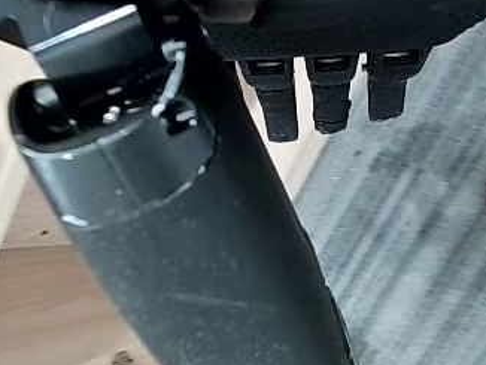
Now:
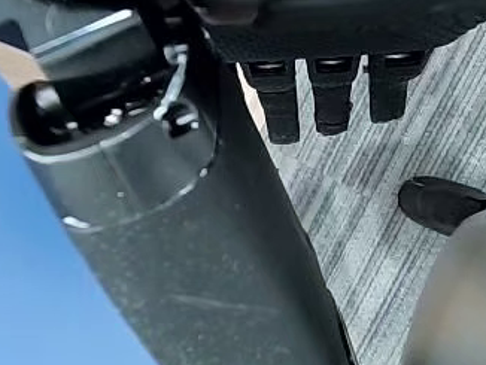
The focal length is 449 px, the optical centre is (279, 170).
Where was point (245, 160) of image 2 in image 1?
on the gripper
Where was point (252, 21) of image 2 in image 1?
on the gripper
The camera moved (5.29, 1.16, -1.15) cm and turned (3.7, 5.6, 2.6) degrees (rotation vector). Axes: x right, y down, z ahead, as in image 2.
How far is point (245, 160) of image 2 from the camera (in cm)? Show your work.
Same point in image 1: it moves with the camera, so can't triangulate
Depth: about 6.5 cm
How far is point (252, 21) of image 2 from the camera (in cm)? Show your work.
Same point in image 1: it moves with the camera, so can't triangulate
Depth: about 6.0 cm
